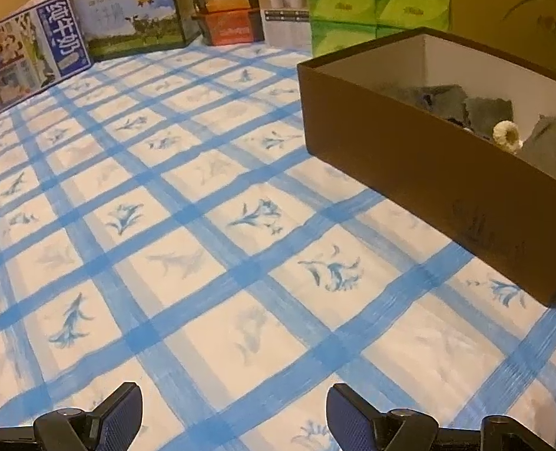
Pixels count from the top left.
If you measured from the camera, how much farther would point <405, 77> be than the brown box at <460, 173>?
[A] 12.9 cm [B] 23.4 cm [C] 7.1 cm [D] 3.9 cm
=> [B]
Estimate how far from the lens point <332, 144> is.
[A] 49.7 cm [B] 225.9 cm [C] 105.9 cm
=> [A]
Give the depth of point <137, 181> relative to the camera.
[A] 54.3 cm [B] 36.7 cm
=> [A]
